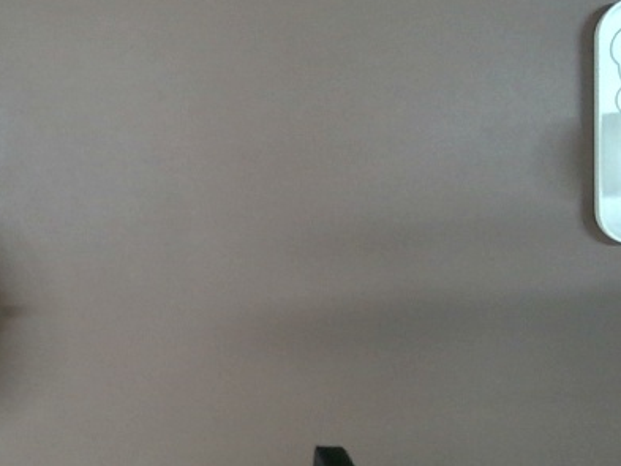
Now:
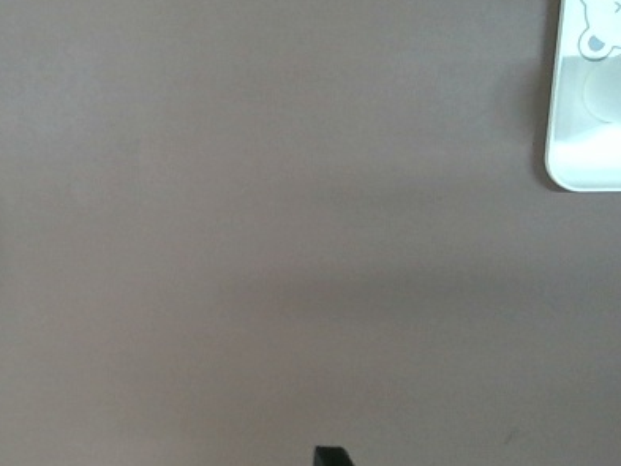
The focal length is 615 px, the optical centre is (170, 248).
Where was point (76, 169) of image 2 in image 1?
[129, 250]
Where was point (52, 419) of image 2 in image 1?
out of view
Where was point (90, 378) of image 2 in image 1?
[151, 459]
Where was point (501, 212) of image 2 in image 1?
[556, 269]
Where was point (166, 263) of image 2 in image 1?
[223, 338]
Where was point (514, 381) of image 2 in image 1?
[588, 441]
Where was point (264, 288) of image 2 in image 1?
[322, 358]
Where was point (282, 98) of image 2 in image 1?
[327, 170]
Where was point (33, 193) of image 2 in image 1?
[88, 276]
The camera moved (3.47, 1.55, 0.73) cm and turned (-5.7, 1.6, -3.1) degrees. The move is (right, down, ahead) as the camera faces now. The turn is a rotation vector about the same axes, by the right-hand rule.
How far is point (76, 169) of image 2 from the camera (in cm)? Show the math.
Match in image 1: (129, 250)
Lens distortion: small
Corrected for the turn = (129, 250) rotated by (5.7, -1.6, 3.1) degrees = (113, 186)
Shift in x = 113 - 76 = 37 px
Pixels from centre = 113 - 170 = -57 px
Depth = (focal length × move right - pixels from centre × move ahead) / shift = (615 × 3.47 - (-57) × 0.73) / 37 = (2134.05 - (-41.61)) / 37 = 2175.66 / 37 = 58.8 cm
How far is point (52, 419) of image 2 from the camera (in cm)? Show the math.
Match in image 1: out of view, so can't triangulate
Estimated depth ≈ 62.9 cm
